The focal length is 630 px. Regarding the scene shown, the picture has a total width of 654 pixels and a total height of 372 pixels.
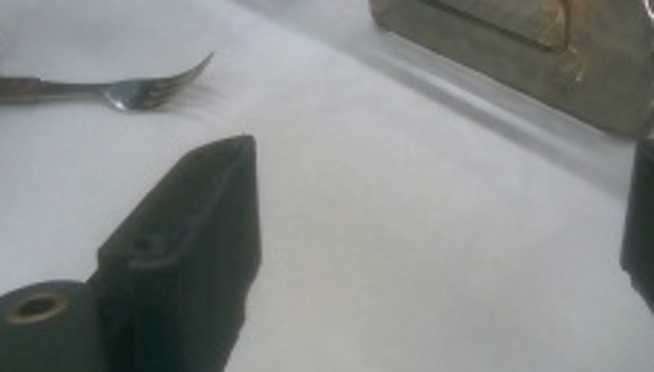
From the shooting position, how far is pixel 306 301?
0.225 m

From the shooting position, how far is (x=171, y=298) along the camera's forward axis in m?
0.070

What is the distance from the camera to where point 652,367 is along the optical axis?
183 millimetres

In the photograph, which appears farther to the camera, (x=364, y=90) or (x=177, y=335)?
(x=364, y=90)

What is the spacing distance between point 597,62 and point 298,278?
0.440 ft

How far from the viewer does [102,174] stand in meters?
0.291

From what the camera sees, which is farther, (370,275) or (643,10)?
(370,275)

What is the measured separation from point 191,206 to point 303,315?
0.148 m

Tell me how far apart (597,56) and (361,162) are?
0.101 metres

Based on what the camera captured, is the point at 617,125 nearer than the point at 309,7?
Yes

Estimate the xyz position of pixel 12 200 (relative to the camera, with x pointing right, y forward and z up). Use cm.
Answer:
(-13.9, 29.3, -0.6)

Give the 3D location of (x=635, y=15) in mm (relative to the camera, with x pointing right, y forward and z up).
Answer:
(101, 192, 55)

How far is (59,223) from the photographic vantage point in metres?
0.277

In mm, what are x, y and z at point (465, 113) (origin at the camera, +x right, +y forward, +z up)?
(60, 265, 31)

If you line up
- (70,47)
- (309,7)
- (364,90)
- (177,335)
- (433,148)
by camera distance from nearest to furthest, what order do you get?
1. (177,335)
2. (433,148)
3. (364,90)
4. (309,7)
5. (70,47)

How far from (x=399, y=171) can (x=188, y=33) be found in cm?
16.3

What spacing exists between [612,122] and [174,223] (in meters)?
0.204

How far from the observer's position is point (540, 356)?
194 mm

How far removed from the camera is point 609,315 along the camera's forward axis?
7.70 inches

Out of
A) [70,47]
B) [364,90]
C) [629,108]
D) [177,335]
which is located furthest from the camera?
[70,47]

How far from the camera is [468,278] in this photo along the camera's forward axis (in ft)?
0.709

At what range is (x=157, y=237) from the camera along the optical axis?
0.074 m

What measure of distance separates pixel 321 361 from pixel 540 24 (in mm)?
149
